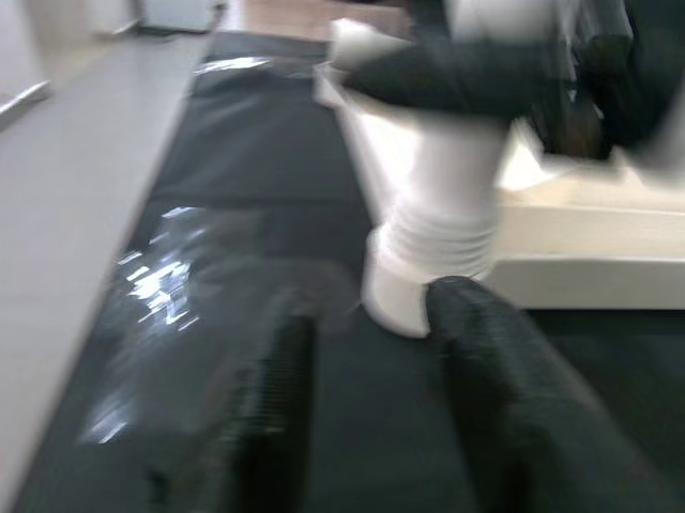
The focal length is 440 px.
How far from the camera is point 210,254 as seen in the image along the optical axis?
0.267 metres

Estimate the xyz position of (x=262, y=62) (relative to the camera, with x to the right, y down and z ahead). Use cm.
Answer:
(-10.1, -23.5, 52.2)

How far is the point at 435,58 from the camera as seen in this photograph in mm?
119

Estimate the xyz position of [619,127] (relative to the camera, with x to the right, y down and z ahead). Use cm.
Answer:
(7.6, -3.6, 12.0)

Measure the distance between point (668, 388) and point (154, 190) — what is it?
33.2cm

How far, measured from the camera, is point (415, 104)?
12.5 centimetres

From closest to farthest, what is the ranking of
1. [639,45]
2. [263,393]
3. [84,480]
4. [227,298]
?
[263,393] → [639,45] → [84,480] → [227,298]

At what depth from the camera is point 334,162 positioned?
36.4cm

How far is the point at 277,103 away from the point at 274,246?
0.710 feet

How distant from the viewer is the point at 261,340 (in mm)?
73

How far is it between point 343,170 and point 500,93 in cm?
24.6

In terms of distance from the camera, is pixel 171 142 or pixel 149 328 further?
pixel 171 142

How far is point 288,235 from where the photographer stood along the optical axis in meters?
0.291

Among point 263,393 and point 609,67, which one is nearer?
point 263,393

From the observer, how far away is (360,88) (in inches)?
4.99

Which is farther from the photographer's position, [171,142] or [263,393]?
[171,142]

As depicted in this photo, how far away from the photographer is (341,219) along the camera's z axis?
30.8 cm

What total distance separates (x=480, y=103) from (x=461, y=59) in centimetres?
1.3

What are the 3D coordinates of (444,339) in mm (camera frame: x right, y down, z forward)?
(18, 15, 79)

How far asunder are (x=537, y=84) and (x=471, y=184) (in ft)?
0.200

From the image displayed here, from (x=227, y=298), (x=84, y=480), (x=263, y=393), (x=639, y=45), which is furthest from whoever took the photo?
(x=227, y=298)

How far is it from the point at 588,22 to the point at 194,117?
0.359m

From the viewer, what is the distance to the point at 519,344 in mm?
67
